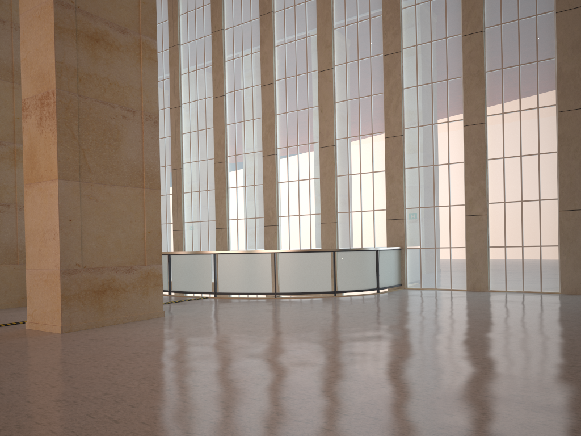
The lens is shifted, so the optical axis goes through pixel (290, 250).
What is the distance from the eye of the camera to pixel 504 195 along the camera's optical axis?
18944 mm

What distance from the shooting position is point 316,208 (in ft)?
77.5

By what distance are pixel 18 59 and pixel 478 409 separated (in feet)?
60.4

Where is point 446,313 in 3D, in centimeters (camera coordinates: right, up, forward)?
(416, -167, 1340)

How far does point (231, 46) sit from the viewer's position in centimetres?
2638

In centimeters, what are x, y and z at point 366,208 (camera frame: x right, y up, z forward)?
(335, 189, 2220)

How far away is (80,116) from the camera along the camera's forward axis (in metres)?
12.0

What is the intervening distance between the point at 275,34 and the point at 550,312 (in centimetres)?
1852

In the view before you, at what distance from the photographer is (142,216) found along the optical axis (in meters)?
13.4

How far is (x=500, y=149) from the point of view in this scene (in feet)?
62.4

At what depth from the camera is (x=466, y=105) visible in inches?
770

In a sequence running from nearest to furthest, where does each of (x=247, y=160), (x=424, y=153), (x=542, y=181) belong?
(x=542, y=181)
(x=424, y=153)
(x=247, y=160)

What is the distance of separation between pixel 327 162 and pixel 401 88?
449 cm

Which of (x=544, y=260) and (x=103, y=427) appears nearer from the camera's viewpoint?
(x=103, y=427)

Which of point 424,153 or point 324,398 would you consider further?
point 424,153

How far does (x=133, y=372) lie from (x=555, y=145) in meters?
16.7

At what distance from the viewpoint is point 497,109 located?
750 inches

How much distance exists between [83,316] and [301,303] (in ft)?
23.0

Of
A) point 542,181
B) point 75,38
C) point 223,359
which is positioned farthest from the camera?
point 542,181

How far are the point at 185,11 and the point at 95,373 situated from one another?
84.7 ft

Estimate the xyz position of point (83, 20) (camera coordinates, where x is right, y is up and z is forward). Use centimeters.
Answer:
(-498, 555, 1208)

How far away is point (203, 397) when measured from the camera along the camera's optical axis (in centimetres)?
632

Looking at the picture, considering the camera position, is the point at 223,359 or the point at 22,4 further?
the point at 22,4
